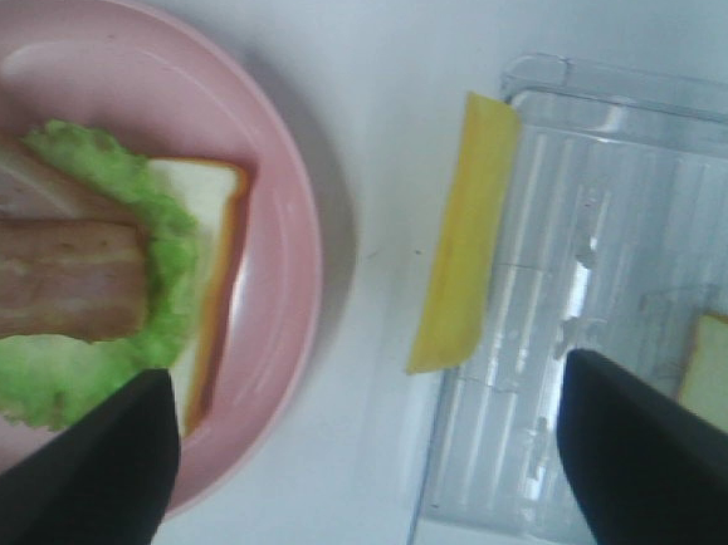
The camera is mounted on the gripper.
What's the distance between the spot at pixel (218, 244) and the cheese at (468, 249)?
=> The distance is about 3.9 inches.
What distance separates the cheese at (468, 249) from the camera?
=> About 7.6 inches from the camera.
Figure out whether the spot at pixel (374, 298) or the spot at pixel (638, 396) is nearer the camera.
=> The spot at pixel (638, 396) is closer.
Which one is more distant from the lens: the spot at pixel (87, 14) or the spot at pixel (428, 401)?
=> The spot at pixel (428, 401).
What's the length of the vector from the spot at pixel (638, 396) to the spot at pixel (374, 298)?
=> Around 6.7 inches, point to point.
Can you tell how far the spot at pixel (414, 23) is from the camera?
=> Somewhere near 9.9 inches.
What is the depth value of the spot at pixel (218, 244)?
=> Close to 9.4 inches.
